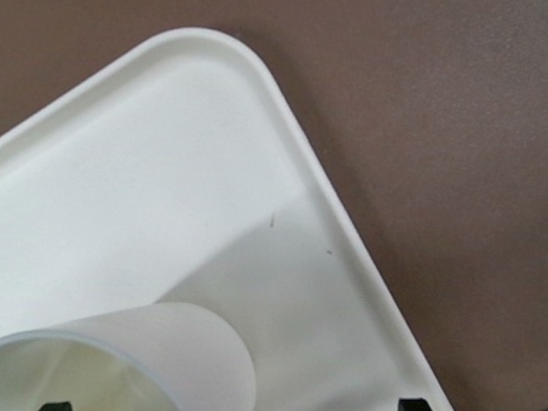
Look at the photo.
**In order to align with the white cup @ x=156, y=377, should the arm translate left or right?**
Left.

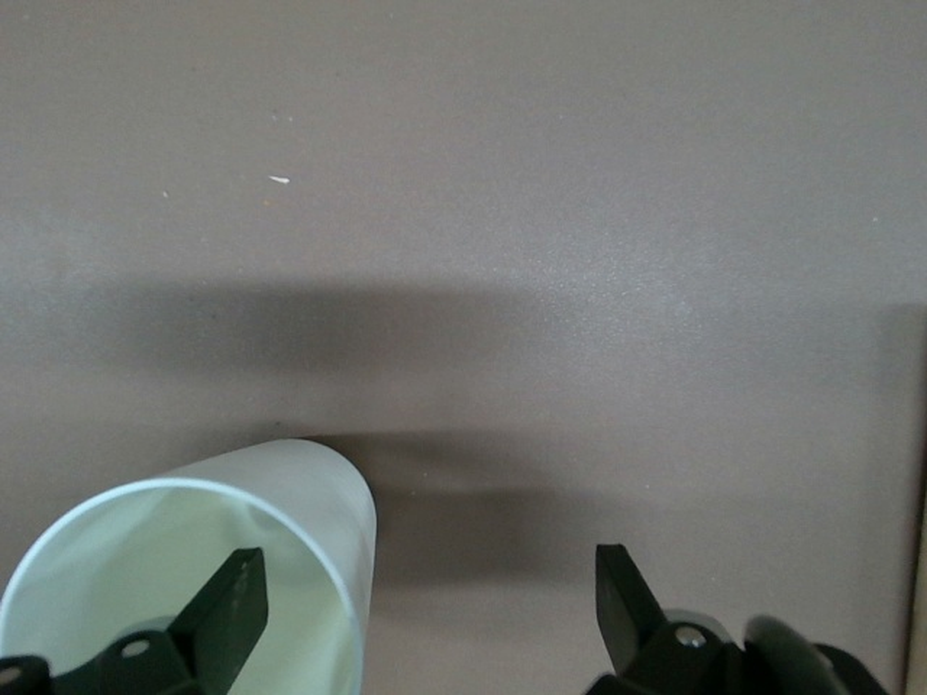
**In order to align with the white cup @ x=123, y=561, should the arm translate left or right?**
Left.

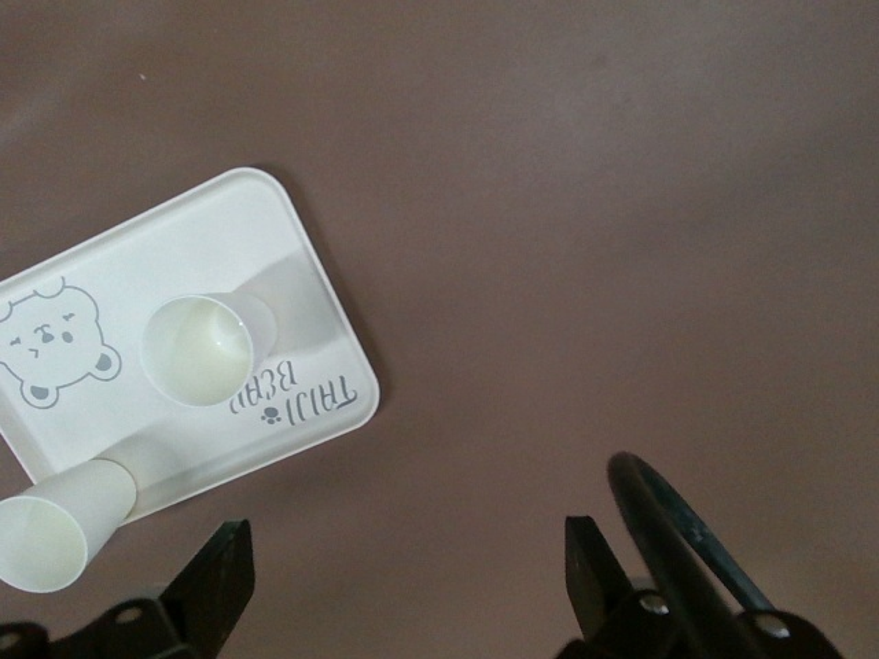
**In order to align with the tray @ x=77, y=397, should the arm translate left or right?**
Left.

